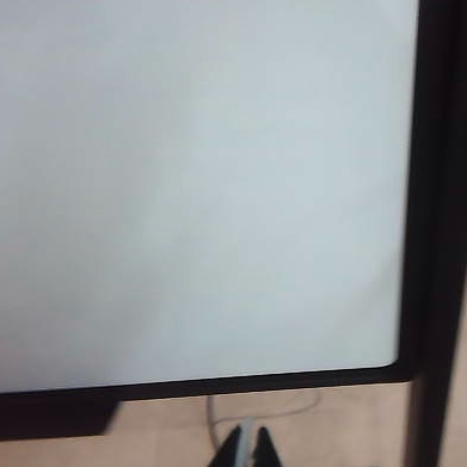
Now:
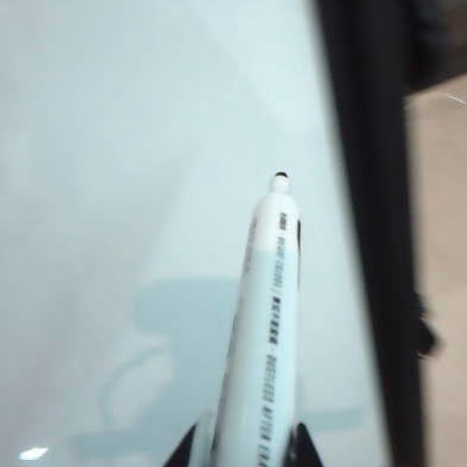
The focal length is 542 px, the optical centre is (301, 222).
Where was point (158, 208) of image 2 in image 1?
out of view
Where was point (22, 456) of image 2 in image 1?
out of view
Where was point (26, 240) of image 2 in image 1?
out of view
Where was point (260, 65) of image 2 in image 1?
out of view
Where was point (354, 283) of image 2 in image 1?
out of view
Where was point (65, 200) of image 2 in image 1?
out of view
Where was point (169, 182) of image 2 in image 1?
out of view
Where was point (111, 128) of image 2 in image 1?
out of view
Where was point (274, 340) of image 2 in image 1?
moved
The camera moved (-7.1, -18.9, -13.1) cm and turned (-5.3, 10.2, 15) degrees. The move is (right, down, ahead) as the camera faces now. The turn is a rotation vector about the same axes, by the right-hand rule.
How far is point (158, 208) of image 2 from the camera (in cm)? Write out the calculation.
Match in image 1: out of view, so can't triangulate
Estimated depth ≈ 24.6 cm
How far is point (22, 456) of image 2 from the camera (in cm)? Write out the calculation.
Match in image 1: out of view, so can't triangulate
Estimated depth ≈ 32.2 cm
